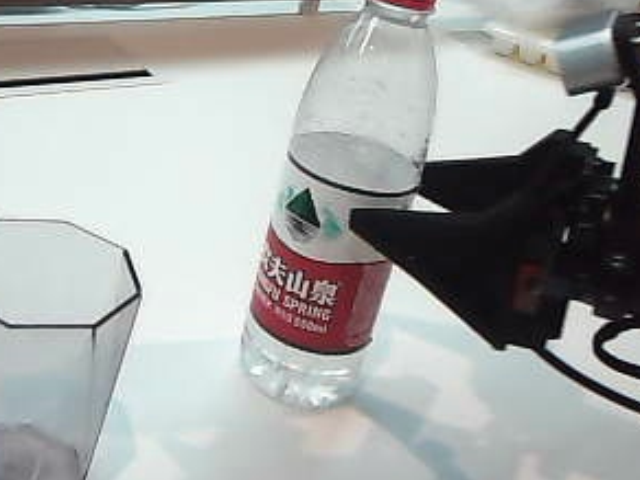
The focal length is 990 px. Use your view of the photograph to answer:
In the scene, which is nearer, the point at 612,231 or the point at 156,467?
the point at 612,231

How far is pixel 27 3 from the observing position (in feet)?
2.99

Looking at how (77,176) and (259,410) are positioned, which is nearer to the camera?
(259,410)

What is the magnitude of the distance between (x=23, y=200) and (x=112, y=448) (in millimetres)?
231

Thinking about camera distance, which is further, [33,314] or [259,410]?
[259,410]

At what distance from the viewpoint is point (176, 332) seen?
0.55 metres

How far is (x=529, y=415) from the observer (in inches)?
22.32

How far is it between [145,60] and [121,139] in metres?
0.19

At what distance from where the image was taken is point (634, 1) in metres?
1.25

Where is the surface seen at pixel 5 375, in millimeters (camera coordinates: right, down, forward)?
(-116, 51, 365)

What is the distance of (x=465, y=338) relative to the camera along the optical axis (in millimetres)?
620

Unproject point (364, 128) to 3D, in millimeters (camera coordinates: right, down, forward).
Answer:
(20, -51, 453)

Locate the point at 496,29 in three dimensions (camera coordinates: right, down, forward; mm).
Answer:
(205, -246, 1174)

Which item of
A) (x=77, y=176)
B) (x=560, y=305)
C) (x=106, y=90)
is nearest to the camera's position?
(x=560, y=305)

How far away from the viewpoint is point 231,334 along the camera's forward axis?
22.10 inches

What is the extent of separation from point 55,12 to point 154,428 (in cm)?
62.0

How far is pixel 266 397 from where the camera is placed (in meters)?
0.52

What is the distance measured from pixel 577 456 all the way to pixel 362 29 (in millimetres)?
251

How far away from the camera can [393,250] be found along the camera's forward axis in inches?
17.83

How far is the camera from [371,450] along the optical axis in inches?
19.96

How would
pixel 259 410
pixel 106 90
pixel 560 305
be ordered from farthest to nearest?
pixel 106 90
pixel 259 410
pixel 560 305

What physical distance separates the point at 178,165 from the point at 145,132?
0.188ft

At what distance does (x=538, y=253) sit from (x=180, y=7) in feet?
2.43
